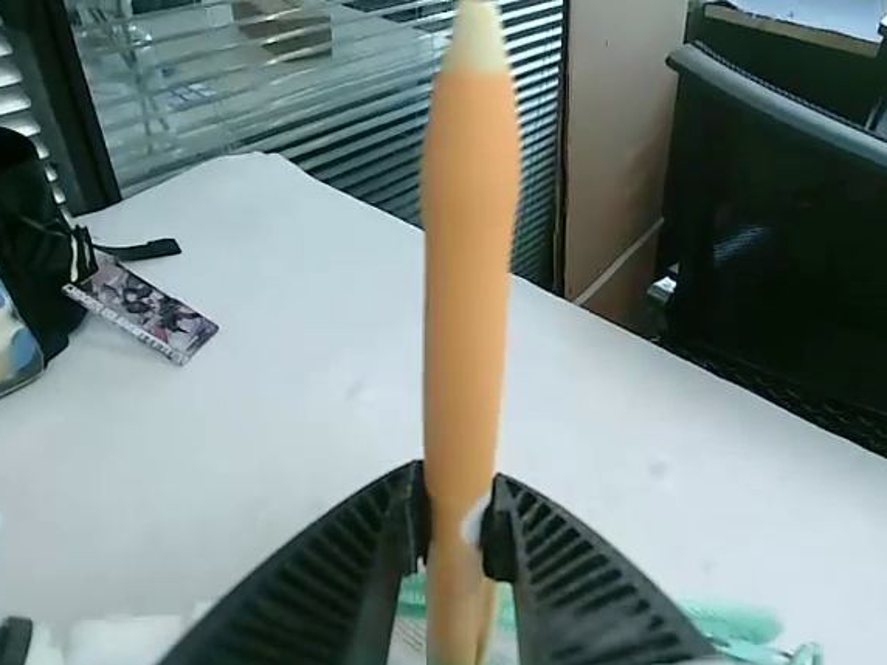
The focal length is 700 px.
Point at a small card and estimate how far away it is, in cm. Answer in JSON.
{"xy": [143, 301], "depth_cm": 54.7}
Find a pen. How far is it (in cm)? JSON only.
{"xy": [469, 310], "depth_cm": 11.6}
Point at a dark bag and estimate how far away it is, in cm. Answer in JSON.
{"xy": [22, 234], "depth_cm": 48.7}
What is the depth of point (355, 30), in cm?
88.8
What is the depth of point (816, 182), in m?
0.541
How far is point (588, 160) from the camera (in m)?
1.292
